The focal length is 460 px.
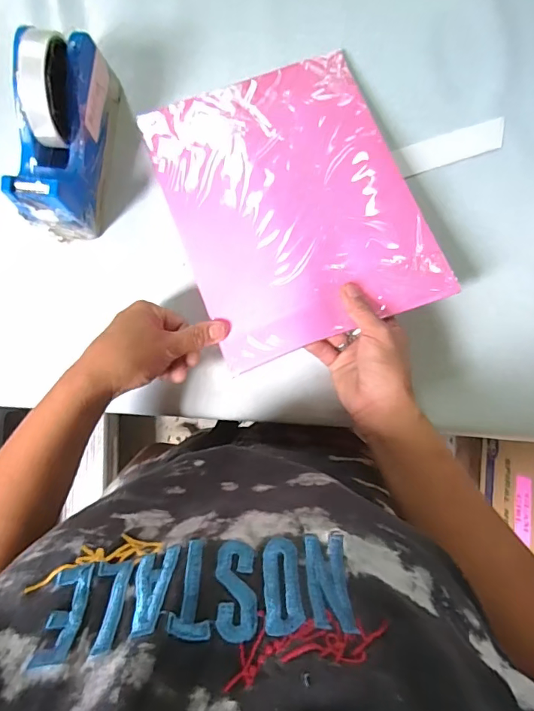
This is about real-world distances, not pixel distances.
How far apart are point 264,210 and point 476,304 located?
0.232 m

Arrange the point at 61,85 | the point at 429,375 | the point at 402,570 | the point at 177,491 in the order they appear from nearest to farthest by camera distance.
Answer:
the point at 402,570 < the point at 177,491 < the point at 61,85 < the point at 429,375

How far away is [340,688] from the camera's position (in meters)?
0.156

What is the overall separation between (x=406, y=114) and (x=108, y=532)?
0.464 m

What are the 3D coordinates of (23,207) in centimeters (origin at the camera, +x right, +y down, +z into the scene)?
(-20.9, -12.7, 39.5)

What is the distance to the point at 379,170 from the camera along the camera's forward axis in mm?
429

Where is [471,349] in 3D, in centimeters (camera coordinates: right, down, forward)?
(20.6, -0.6, 46.1)

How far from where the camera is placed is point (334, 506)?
0.250 meters

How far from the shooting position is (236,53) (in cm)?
47.1

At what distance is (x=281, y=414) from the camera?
1.479 feet

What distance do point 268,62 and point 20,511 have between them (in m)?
0.468

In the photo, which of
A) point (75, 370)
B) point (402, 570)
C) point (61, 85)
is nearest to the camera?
point (402, 570)

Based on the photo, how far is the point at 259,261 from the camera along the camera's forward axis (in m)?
0.411

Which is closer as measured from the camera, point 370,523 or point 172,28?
point 370,523

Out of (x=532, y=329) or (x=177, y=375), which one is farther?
(x=532, y=329)

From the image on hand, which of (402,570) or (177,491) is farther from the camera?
(177,491)

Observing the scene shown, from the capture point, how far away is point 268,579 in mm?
202

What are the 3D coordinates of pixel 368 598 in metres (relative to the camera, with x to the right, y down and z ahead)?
(0.044, 0.105, 0.198)

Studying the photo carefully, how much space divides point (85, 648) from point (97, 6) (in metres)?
0.549

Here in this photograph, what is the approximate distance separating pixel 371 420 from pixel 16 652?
0.260 m

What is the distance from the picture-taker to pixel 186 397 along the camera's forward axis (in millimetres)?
441

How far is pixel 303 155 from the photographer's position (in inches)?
17.14

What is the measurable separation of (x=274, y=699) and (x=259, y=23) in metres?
0.558
